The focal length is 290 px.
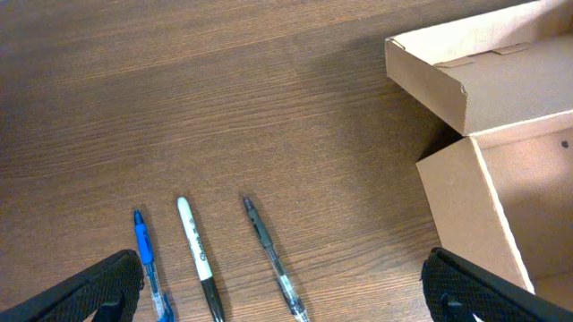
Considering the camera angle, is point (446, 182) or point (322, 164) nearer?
point (446, 182)

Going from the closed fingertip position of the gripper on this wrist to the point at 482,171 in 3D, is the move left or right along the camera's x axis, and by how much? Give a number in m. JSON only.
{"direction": "right", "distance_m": 0.135}

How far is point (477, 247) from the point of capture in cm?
22.5

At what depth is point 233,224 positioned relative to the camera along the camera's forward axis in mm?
302

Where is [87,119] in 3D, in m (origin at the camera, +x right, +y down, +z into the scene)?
(-0.235, -0.050, 0.338)

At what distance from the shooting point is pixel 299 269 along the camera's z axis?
11.37 inches

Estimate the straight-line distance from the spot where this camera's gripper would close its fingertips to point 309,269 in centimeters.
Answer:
20.8

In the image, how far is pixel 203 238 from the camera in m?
0.301

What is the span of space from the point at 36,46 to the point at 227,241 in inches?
13.73

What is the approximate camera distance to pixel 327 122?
31.7 centimetres

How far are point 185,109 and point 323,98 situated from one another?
15.7 cm

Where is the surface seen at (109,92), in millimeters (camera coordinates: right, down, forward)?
(-211, -82, 343)

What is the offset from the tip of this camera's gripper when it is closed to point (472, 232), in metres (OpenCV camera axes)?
(0.148, 0.022, 0.133)

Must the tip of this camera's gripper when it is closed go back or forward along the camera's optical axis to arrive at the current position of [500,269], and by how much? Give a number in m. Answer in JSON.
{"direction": "forward", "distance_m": 0.107}

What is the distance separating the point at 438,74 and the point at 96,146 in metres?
0.353

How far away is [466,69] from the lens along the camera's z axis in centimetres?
28.3

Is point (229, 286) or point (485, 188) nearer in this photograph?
point (485, 188)

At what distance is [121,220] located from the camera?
1.020 feet

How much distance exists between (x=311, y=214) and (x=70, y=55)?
0.352 meters

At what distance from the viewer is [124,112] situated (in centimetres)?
33.6

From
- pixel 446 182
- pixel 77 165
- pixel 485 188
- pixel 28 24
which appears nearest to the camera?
pixel 485 188

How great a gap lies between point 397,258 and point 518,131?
6.01 inches

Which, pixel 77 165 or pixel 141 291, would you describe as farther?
pixel 77 165

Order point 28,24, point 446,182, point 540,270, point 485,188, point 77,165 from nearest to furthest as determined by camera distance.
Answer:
point 485,188
point 446,182
point 540,270
point 77,165
point 28,24

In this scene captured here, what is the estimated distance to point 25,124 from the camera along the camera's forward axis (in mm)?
342

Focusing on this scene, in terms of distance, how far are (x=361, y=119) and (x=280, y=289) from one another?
19.4cm

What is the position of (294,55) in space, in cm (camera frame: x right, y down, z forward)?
(0.8, -12.3, 33.5)
